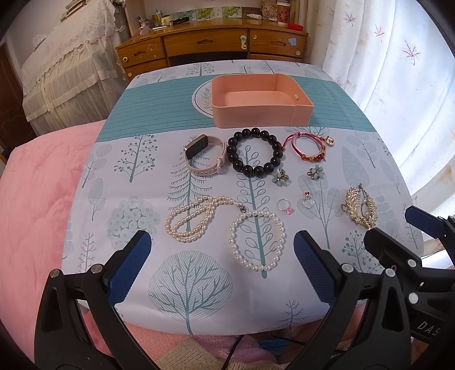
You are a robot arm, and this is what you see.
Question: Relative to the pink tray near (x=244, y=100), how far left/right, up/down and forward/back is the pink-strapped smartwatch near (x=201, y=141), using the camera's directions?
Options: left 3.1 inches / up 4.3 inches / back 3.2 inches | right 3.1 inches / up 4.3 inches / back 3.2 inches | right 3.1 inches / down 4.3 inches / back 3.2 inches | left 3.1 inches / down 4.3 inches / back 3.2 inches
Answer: left 3.1 inches / down 4.3 inches / back 3.2 inches

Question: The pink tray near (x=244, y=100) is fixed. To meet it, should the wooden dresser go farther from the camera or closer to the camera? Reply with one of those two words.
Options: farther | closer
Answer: closer

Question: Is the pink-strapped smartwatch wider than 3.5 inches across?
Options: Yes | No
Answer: No

